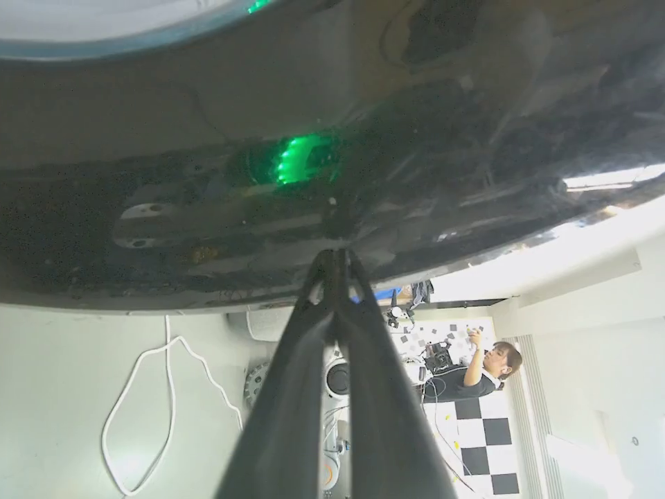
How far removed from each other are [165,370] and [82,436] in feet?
0.861

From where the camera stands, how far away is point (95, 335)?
670 millimetres

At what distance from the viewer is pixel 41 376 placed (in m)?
0.552

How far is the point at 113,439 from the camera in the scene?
700 mm

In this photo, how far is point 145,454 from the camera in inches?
31.33

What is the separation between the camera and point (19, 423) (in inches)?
20.14

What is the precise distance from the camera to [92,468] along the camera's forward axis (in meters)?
0.644

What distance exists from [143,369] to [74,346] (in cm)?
21.4

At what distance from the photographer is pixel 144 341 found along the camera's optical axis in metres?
0.812

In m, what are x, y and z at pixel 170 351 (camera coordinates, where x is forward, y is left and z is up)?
(0.908, 0.430, -0.271)

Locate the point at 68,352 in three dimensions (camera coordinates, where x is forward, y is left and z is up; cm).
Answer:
(60.7, 47.1, -18.4)

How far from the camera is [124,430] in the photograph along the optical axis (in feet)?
2.407

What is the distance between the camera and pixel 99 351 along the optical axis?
676 mm

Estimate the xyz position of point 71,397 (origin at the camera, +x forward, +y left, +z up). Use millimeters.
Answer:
(606, 468, -265)
